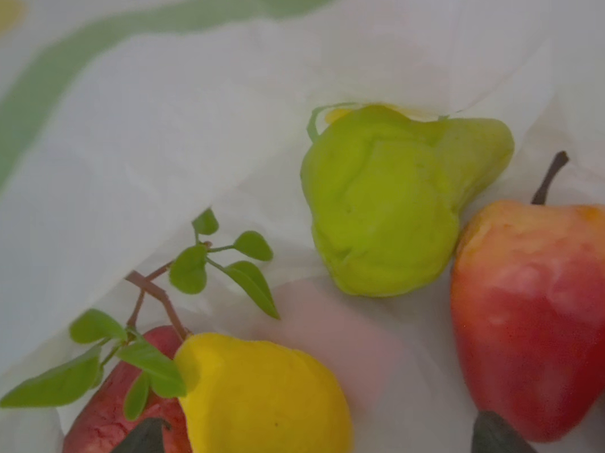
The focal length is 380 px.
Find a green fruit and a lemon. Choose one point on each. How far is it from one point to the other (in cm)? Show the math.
Green fruit: pixel (394, 174), depth ≈ 14.1 cm
Lemon: pixel (264, 402), depth ≈ 12.5 cm
Gap across the image ≈ 8.5 cm
Depth gap = 14.1 - 12.5 = 1.6 cm
Straight-line distance = √(gap across the image² + depth gap²) = √(8.5² + 1.6²) = 8.6 cm
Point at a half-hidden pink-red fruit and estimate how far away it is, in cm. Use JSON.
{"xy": [98, 430], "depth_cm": 13.7}
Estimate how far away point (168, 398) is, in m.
0.136
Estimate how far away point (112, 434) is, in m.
0.134
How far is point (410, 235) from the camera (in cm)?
14.1
